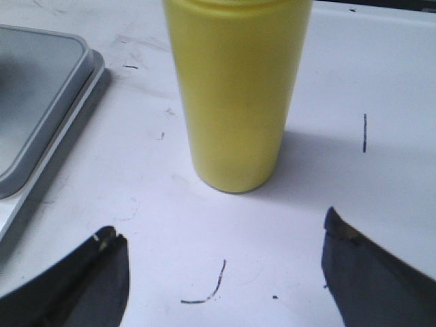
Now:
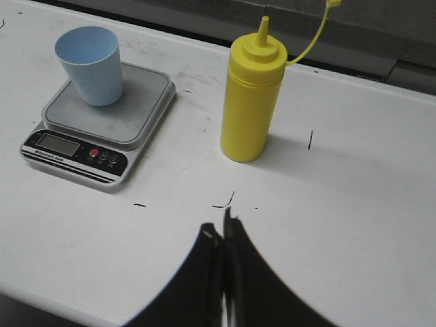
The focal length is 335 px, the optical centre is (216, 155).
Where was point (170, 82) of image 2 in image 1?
[89, 51]
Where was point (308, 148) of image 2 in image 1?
[363, 150]
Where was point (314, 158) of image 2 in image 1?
[377, 168]
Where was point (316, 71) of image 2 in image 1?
[353, 10]
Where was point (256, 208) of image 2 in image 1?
[275, 298]
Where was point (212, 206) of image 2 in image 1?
[182, 301]
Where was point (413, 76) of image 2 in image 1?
out of view
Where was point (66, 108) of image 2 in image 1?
out of view
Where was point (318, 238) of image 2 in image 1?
out of view
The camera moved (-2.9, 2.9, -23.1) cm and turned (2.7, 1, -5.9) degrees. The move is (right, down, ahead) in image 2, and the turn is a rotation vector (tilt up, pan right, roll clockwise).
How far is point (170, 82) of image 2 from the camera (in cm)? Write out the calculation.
In image 1: (89, 51)
Lens distortion: small
Corrected for the turn = (89, 51) rotated by (-2.7, -1, 5.9) degrees = (95, 55)
Disparity in x = 95 - 170 = -75 px
Pixels from centre = 95 - 216 = -121 px
Depth = (focal length · move right - pixels from centre · move ahead) / disparity = (335 · (-2.9) - (-121) · (-23.1)) / (-75) = (-971.5 - 2795.1) / (-75) = -3766.6 / (-75) = 50.2 cm
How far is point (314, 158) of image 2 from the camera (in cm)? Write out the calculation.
In image 1: (377, 168)
Lens distortion: small
Corrected for the turn = (377, 168) rotated by (-2.7, -1, 5.9) degrees = (368, 200)
Disparity in x = 368 - 314 = 54 px
Pixels from centre = 368 - 216 = 152 px
Depth = (focal length · move right - pixels from centre · move ahead) / disparity = (335 · (-2.9) - 152 · (-23.1)) / 54 = (-971.5 - (-3511.2)) / 54 = 2539.7 / 54 = 47.0 cm
